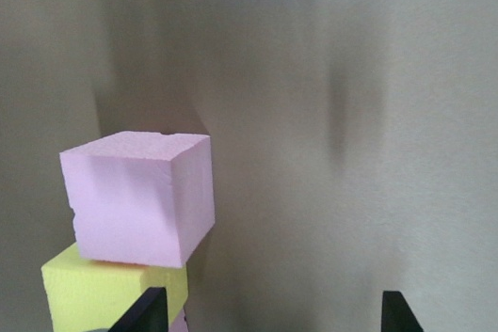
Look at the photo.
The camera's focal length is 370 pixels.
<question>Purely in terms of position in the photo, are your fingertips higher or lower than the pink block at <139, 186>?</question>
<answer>lower</answer>
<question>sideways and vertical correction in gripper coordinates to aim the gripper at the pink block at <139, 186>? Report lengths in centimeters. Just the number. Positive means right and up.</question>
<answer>-6.8, 5.3</answer>
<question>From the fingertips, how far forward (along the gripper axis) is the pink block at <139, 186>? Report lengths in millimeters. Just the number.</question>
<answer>20</answer>
